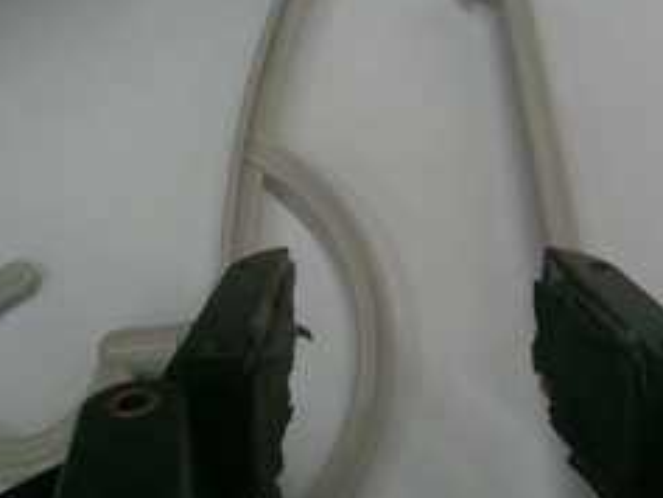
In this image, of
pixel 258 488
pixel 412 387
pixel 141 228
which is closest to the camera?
pixel 258 488

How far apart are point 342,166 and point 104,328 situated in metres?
0.085

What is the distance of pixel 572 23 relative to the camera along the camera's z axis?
0.645 ft

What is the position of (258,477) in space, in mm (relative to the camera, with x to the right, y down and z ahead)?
(-9, 28, 74)

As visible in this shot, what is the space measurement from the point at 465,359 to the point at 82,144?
0.138 m

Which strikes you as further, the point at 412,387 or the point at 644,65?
the point at 644,65

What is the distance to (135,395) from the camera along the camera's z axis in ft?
0.232

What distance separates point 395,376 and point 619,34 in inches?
5.20

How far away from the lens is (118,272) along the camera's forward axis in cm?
18.5

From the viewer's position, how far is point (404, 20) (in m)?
0.203

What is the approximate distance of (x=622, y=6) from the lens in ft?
0.645

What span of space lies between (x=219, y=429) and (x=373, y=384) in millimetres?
97

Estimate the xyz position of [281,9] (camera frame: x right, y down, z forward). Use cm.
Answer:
(-1.7, -8.1, 20.9)

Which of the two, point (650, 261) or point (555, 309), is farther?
point (650, 261)

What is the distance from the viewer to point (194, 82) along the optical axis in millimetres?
204

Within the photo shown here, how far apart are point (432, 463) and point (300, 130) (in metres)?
0.107

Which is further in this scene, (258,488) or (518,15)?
(518,15)

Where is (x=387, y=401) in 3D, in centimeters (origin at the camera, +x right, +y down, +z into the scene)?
(1.5, 4.2, 16.4)

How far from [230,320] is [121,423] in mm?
19

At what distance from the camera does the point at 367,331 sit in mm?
169

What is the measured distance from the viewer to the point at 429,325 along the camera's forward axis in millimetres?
170

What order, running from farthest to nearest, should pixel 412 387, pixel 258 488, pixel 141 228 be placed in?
pixel 141 228
pixel 412 387
pixel 258 488

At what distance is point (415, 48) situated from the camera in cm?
19.9
